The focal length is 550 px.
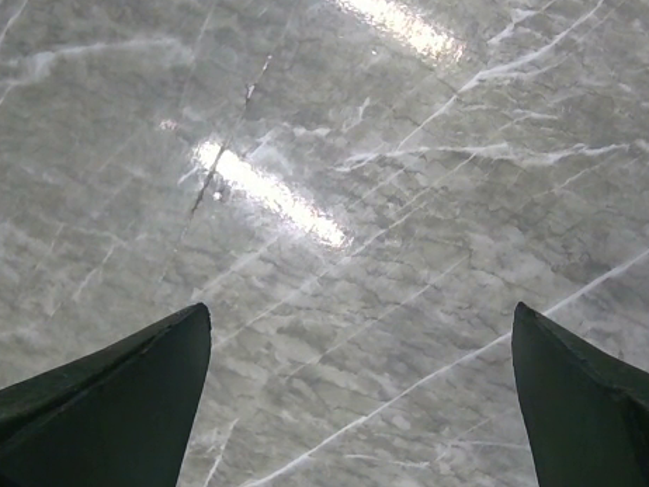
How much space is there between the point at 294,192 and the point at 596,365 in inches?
7.87

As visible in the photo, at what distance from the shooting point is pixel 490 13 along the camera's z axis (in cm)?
23.4

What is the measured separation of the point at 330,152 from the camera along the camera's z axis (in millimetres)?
269

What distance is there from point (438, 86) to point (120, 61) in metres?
0.166

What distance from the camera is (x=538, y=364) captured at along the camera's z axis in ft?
0.394

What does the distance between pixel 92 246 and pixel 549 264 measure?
0.247m

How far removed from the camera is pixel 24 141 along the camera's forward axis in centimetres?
32.5

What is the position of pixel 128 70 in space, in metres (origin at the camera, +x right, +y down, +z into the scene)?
(-0.100, -0.089, 0.296)

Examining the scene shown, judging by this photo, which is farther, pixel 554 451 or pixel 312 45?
pixel 312 45

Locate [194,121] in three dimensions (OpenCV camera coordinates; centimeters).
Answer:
(-6.6, -6.2, 28.9)

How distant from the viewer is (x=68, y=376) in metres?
0.099

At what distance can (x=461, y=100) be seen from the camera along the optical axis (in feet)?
0.803

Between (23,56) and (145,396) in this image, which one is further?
(23,56)

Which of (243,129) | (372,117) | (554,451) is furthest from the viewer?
(243,129)

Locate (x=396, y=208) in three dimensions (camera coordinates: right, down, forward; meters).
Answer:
(0.035, -0.017, 0.264)

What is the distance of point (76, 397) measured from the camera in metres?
0.090

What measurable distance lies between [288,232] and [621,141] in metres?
0.161

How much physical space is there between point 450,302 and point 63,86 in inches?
9.23

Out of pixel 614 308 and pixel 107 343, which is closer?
pixel 614 308

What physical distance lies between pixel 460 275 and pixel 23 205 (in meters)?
0.252

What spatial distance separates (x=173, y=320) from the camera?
13.4cm

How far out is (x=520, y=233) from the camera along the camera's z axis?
0.812 ft

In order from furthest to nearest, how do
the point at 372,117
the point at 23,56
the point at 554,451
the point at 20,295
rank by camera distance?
the point at 20,295 > the point at 23,56 > the point at 372,117 > the point at 554,451
